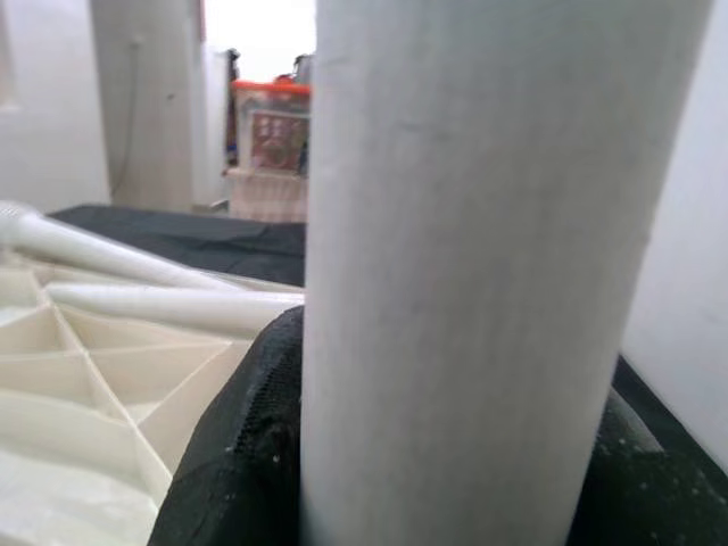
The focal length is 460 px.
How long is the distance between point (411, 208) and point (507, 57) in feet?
0.056

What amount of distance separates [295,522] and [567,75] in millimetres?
62

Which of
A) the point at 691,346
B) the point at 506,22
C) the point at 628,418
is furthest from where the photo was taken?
the point at 691,346

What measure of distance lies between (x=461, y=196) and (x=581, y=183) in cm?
1.2

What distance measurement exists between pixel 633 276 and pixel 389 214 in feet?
0.102

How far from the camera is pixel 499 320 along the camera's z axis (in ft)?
0.171

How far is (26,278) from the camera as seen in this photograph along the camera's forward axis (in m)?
0.366

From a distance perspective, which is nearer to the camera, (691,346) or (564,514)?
(564,514)

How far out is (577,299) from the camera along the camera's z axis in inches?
2.05

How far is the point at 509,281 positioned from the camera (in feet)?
0.166

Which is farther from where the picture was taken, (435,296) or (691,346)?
(691,346)

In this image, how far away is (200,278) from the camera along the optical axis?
37.5cm

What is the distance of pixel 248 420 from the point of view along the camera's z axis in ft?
0.202

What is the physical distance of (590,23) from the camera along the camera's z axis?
4.2 cm

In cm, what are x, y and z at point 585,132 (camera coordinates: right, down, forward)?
(2.2, -1.4, 4.5)

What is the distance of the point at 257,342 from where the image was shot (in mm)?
76

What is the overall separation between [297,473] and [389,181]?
4.0 cm

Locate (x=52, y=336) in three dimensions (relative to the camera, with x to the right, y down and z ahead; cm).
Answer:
(-20.3, 4.4, 30.0)

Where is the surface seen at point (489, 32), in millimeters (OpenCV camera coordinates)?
(12, -22, 43)

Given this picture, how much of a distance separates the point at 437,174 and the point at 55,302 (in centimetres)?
37.1

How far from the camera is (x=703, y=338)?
368mm

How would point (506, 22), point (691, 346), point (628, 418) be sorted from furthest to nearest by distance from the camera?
point (691, 346) → point (628, 418) → point (506, 22)
